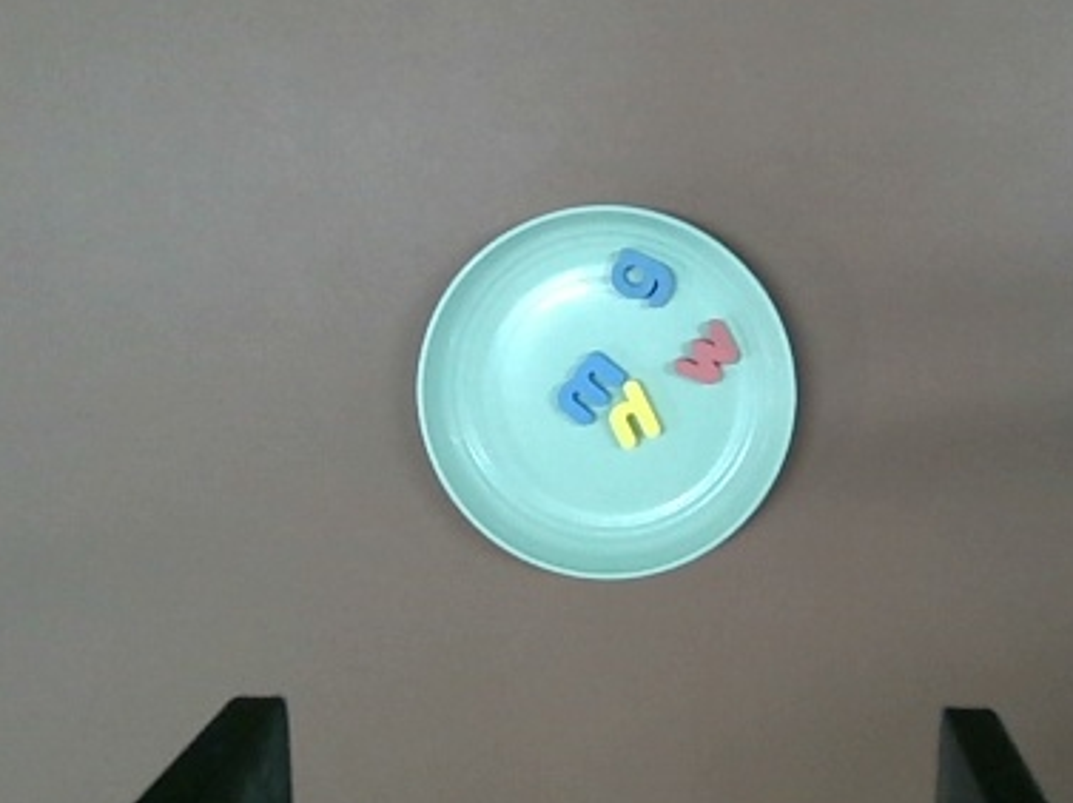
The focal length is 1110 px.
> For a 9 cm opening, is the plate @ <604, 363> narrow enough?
No
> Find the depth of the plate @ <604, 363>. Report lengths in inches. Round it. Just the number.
24
